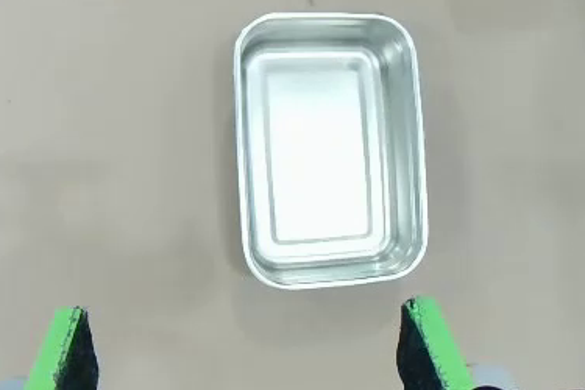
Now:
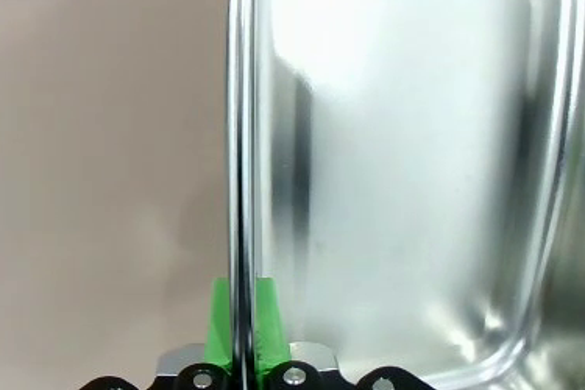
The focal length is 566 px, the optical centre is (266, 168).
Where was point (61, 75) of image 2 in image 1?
[222, 184]
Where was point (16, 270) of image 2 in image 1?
[192, 341]
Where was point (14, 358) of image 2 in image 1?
out of view
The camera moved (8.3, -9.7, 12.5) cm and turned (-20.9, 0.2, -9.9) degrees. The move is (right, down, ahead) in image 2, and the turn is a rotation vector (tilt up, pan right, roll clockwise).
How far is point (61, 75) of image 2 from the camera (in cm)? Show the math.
Same point in image 1: (222, 184)
Lens distortion: too large to triangulate
Depth by eye ≈ 27.6 cm
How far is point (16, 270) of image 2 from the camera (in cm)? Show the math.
Same point in image 1: (192, 341)
Lens distortion: too large to triangulate
Depth by eye ≈ 31.4 cm
